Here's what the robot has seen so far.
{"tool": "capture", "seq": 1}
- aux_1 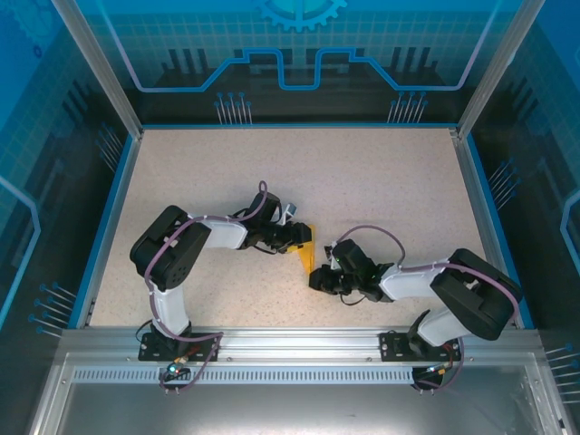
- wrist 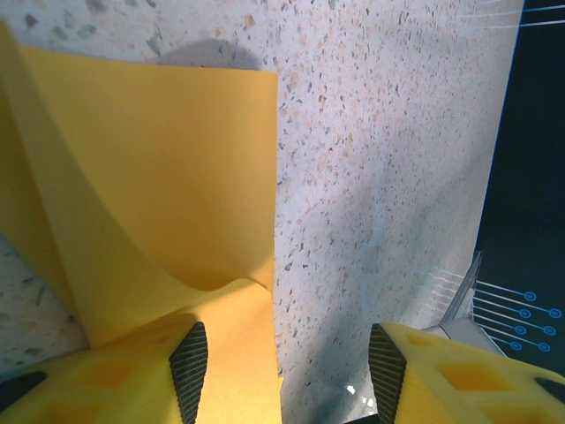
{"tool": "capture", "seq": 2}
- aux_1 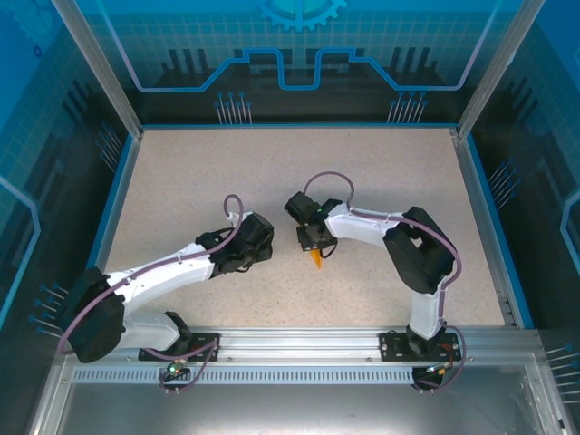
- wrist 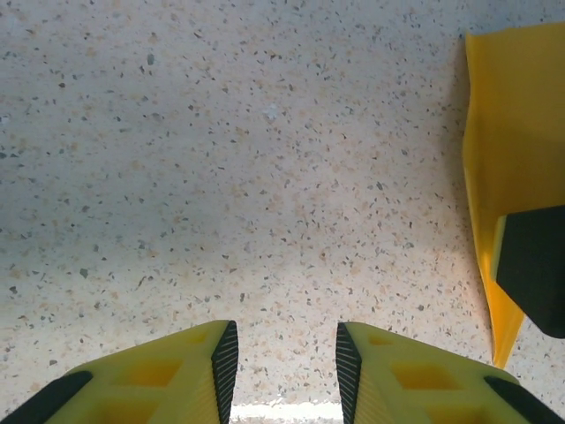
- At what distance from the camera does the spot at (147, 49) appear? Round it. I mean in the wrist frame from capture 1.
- Roughly 7 cm from the viewpoint.
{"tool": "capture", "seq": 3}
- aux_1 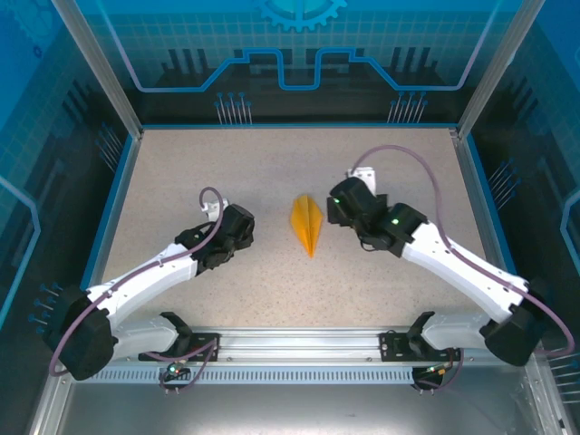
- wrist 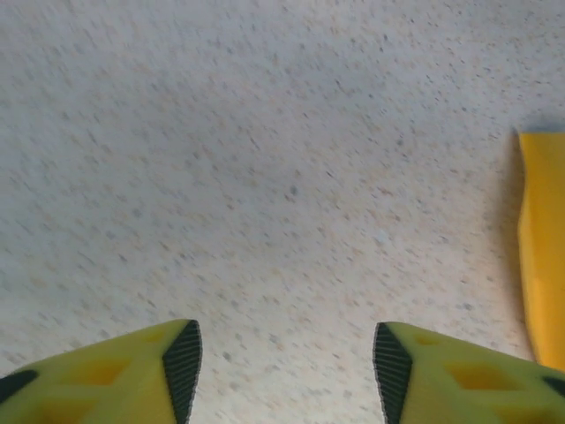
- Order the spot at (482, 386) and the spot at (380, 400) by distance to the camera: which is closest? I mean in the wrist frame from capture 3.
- The spot at (482, 386).
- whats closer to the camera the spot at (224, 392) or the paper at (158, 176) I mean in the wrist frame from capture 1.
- Closer: the paper at (158, 176)
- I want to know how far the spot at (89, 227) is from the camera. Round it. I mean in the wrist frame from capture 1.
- Estimated at 7 cm.
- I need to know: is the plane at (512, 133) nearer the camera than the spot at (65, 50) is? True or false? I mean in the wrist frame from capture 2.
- false
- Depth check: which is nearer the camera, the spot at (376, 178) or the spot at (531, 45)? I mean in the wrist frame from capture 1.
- The spot at (376, 178) is nearer the lens.
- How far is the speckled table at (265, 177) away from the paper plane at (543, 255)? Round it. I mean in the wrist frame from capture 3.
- I'd say 20 cm.
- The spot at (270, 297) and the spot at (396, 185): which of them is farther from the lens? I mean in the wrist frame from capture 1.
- I'd go with the spot at (396, 185).
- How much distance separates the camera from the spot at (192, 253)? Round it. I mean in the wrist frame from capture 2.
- Close to 17 cm.
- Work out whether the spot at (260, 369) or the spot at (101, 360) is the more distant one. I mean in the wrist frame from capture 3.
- The spot at (260, 369) is farther.
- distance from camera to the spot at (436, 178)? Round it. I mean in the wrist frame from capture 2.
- About 21 cm.
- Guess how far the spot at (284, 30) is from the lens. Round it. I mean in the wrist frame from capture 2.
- I'd say 19 cm.
